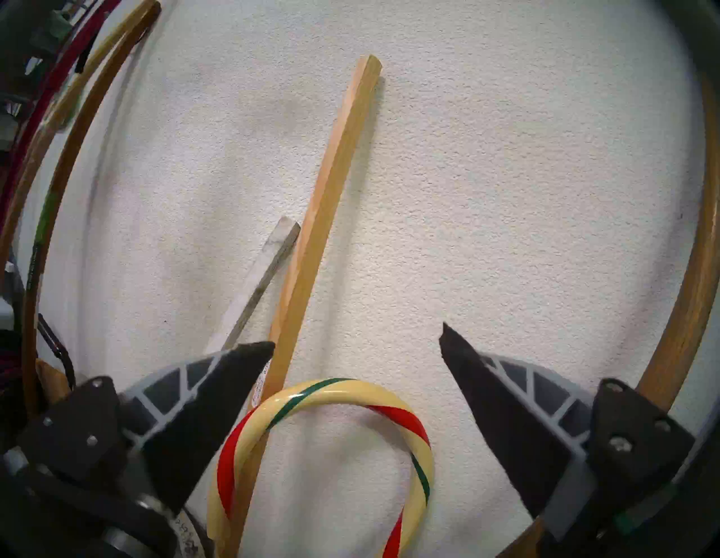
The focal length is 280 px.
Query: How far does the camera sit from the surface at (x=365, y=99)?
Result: about 25.3 cm
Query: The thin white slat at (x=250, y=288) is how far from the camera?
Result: about 26.2 cm
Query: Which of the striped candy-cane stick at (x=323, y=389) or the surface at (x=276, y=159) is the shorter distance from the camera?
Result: the striped candy-cane stick at (x=323, y=389)
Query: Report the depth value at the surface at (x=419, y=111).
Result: about 25.8 cm
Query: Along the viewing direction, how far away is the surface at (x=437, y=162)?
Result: about 25.4 cm
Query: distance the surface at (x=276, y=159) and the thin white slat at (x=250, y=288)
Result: about 15.0 cm
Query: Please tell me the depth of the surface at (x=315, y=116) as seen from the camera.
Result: about 28.8 cm
